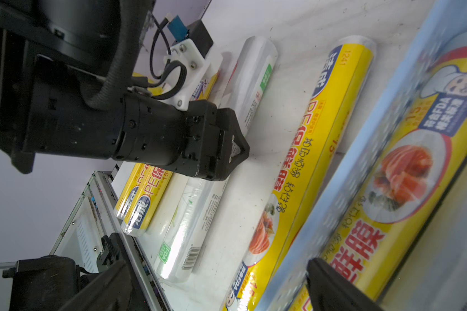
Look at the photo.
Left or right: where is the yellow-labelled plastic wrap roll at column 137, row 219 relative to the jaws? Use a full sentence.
For alignment with the yellow-labelled plastic wrap roll at column 137, row 219, the direction of travel is left.

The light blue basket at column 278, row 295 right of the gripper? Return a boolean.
True

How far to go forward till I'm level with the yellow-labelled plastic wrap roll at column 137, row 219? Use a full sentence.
Looking down the gripper's axis, the fingertips are behind the yellow-labelled plastic wrap roll at column 137, row 219 by 16.8 cm.

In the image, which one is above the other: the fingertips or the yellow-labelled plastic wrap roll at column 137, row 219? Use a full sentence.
The yellow-labelled plastic wrap roll at column 137, row 219 appears above the fingertips in the image.

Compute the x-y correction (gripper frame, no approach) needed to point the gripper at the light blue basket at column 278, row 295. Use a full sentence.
Aligning the claw with the light blue basket at column 278, row 295 in the end effector's frame takes 4.0 cm right and 3.9 cm down.

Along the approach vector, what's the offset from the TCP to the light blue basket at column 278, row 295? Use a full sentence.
The light blue basket at column 278, row 295 lies ahead of the gripper tips, along the gripper axis, by 1.1 cm.

